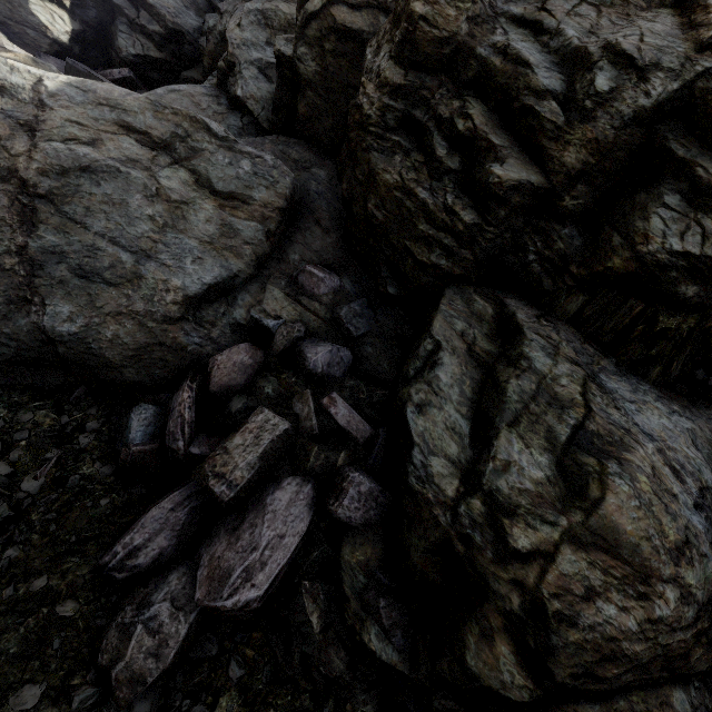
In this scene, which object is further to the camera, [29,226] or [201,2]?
[201,2]

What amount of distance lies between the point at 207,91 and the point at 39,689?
10.6m

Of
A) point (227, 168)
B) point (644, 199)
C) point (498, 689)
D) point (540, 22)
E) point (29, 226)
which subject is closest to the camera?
point (498, 689)

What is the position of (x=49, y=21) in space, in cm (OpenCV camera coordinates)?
(-795, -867, 923)

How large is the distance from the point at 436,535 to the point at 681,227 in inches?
134

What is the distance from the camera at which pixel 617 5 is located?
3.59 metres

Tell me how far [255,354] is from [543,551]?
368cm

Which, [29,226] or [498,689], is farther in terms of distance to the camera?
[29,226]

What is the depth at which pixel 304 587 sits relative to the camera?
3432 mm

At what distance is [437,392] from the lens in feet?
11.0

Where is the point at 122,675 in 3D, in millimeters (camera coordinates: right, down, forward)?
(-1862, 2555, 2844)

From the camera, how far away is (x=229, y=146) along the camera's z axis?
4.98 metres

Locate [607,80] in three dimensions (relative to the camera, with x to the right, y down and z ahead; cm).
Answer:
(232, -253, 328)

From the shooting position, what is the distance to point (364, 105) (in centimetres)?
434

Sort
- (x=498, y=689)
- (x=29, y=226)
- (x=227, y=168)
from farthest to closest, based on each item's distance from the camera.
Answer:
(x=227, y=168) > (x=29, y=226) > (x=498, y=689)

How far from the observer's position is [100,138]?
4.32 meters

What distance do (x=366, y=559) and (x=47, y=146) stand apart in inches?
225

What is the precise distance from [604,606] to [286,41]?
29.7 feet

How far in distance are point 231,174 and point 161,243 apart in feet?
4.64

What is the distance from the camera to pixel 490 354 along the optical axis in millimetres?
3609

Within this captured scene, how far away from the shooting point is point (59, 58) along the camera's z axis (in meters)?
9.81

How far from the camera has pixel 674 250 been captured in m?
3.10

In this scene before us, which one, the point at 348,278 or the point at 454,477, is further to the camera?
the point at 348,278
